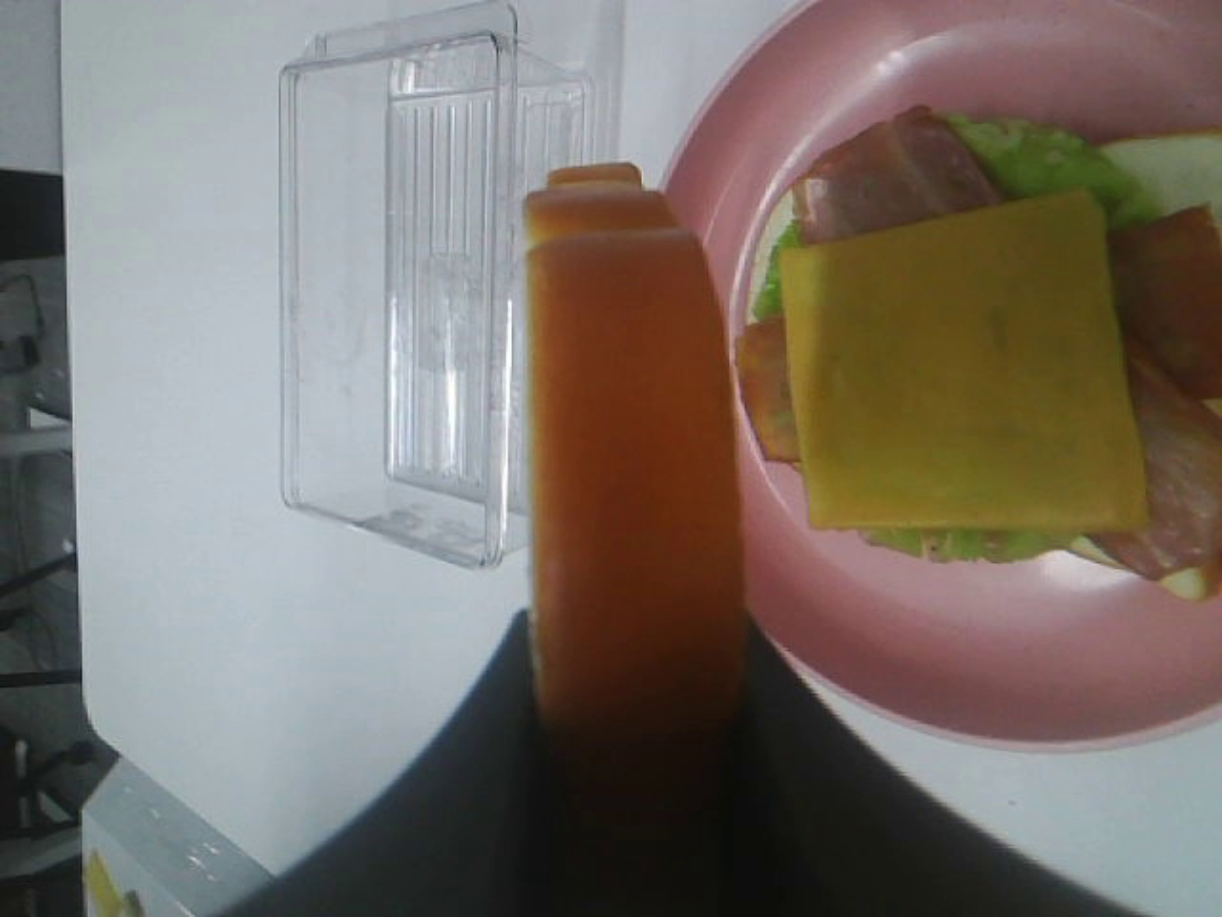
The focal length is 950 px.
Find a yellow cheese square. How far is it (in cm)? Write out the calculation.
Pixel: (961, 386)
Opposite edges: (794, 407), (1121, 356)
Apparent size = sqrt((1121 - 794)^2 + (407 - 356)^2) = 331 px
Real size: about 8.2 cm
Distance = focal length * real size / apparent size = 950 * 8.2 / 331 = 23.5 cm
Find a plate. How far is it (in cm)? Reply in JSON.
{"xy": [1051, 650], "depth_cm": 26.0}
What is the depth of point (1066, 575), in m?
0.258
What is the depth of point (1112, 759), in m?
0.260
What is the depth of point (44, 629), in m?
2.423
